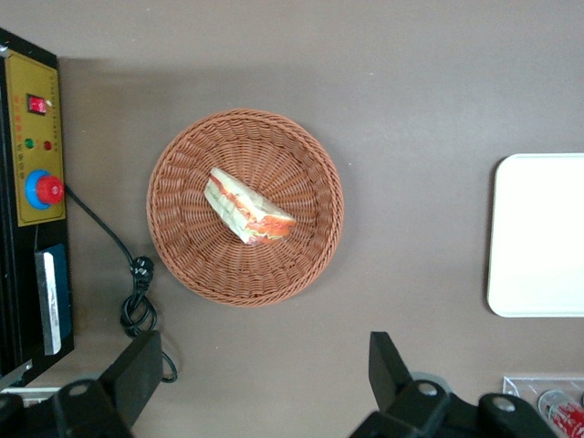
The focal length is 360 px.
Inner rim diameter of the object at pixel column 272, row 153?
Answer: 0.273 metres
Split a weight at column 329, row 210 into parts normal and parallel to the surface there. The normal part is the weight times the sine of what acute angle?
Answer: 31 deg
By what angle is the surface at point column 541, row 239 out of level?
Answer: 0 deg
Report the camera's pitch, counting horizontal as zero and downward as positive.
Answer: 83 deg
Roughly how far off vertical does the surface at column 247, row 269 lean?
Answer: 83 deg
